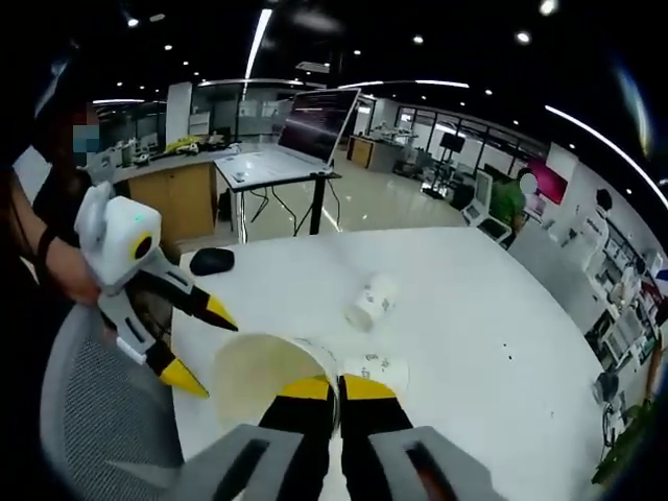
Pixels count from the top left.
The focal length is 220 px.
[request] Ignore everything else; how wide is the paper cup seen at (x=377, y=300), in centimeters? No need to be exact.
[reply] It's about 5 centimetres across.
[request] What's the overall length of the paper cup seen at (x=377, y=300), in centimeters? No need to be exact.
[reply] Probably 10 centimetres.
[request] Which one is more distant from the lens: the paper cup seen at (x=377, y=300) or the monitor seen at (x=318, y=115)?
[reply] The monitor sits farther back.
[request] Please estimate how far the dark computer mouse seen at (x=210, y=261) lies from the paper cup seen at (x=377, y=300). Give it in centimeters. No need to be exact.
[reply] 33 centimetres
